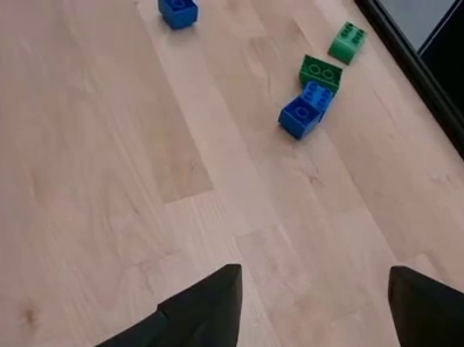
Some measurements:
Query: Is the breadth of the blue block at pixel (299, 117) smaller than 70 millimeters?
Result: Yes
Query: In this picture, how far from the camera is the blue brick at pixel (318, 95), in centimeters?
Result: 41.2
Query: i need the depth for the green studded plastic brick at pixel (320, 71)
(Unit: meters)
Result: 0.434
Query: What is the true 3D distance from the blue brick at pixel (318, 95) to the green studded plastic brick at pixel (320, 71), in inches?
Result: 1.6
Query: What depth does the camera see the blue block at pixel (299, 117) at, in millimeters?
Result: 387
